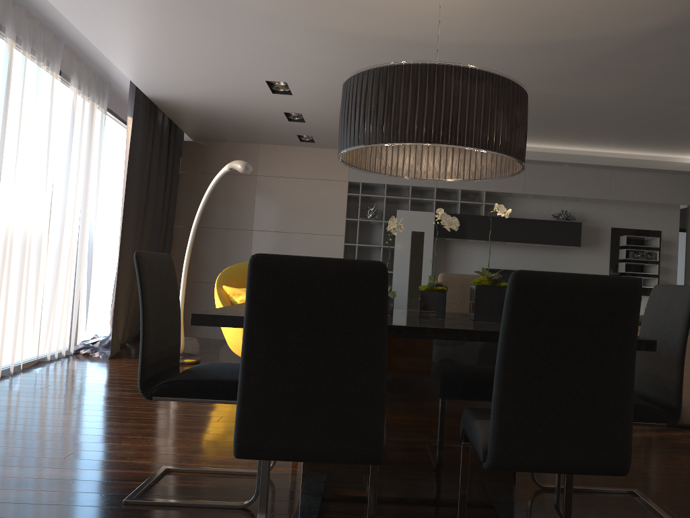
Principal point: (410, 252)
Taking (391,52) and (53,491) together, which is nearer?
(53,491)

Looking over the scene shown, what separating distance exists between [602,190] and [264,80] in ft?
15.4

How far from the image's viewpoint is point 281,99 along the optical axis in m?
5.51

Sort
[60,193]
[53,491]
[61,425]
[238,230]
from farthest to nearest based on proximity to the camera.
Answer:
[238,230], [60,193], [61,425], [53,491]

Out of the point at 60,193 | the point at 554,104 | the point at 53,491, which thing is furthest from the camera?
the point at 554,104

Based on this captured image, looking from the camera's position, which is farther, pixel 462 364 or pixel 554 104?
pixel 554 104

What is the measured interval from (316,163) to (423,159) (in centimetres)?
528

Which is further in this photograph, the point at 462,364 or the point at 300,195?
the point at 300,195

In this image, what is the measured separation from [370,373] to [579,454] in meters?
0.62

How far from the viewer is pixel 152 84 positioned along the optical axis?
5298 mm

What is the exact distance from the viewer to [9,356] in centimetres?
442

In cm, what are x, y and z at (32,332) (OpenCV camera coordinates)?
(-302, 64, 473)

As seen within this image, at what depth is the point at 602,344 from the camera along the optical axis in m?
1.63

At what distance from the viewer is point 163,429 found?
10.8 feet

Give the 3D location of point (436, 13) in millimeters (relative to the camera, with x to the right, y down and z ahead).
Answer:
(161, -1425, 3522)

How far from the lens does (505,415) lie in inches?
64.3

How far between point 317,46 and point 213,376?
2674 mm

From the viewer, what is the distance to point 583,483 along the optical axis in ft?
9.23

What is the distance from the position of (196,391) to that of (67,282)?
3878 millimetres

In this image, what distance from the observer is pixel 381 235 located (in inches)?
312

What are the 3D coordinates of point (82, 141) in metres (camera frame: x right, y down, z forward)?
(-3.03, -1.03, 5.48)

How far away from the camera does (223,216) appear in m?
7.53

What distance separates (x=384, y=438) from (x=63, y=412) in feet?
8.92
